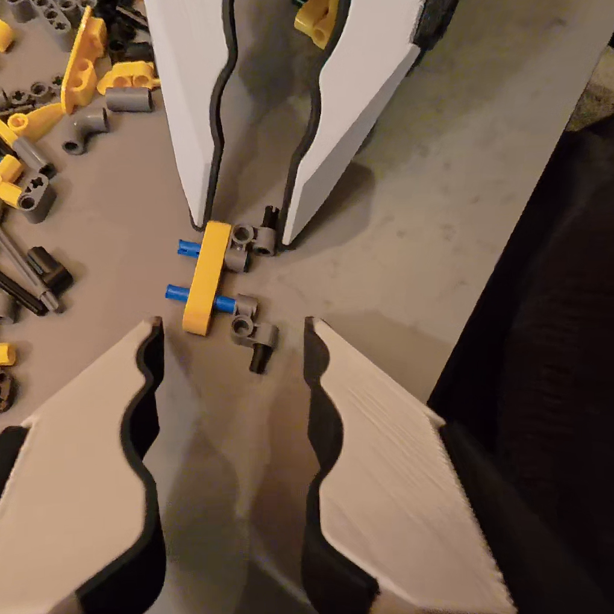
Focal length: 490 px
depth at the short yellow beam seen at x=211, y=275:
0.158 m
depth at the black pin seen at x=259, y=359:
0.152 m
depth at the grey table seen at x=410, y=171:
0.192 m
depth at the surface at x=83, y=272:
0.161 m
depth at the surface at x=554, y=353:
0.221 m
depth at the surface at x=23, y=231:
0.164 m
